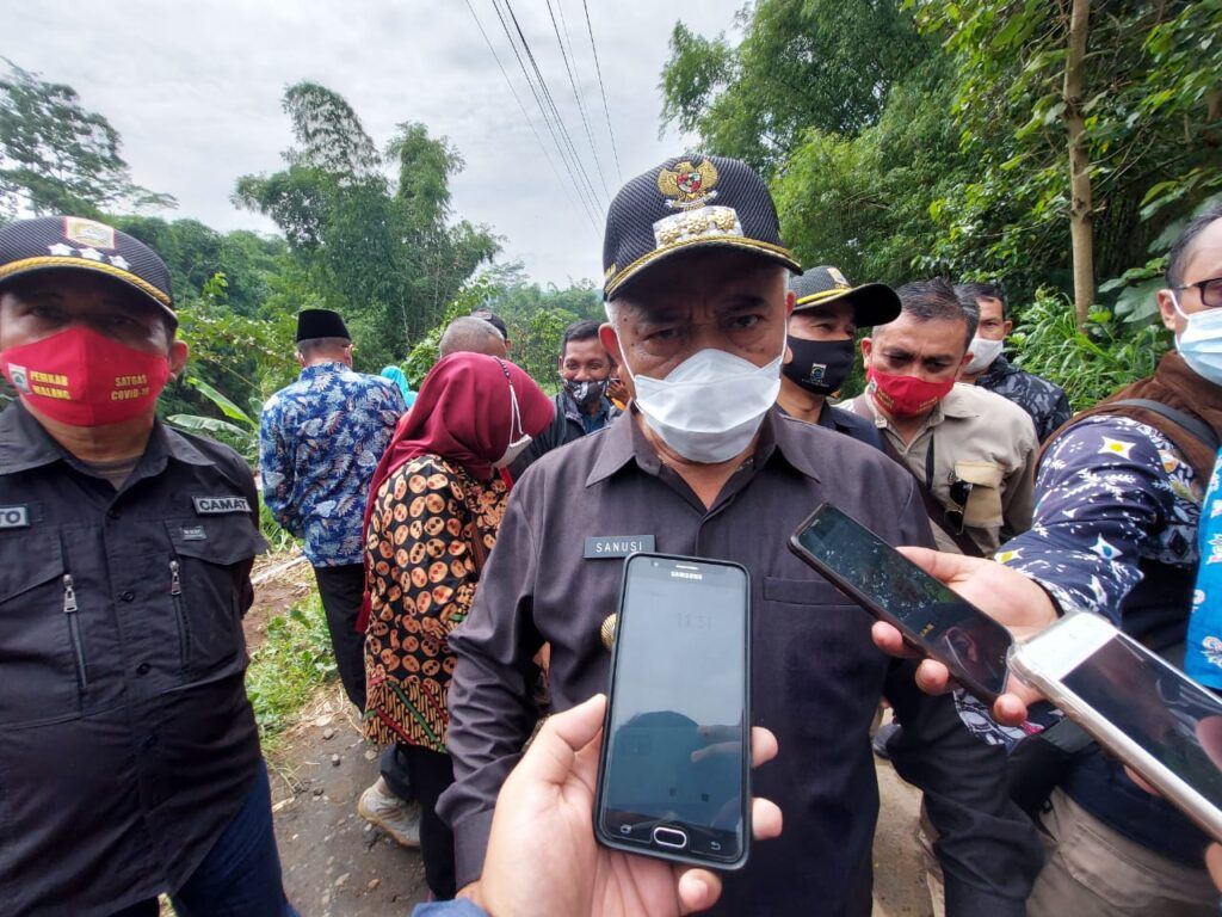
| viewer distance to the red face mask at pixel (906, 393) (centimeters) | 109 |
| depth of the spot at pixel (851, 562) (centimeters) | 52 |
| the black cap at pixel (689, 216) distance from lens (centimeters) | 61 |
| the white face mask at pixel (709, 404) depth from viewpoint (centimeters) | 63 |
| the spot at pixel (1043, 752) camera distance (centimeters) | 70 |
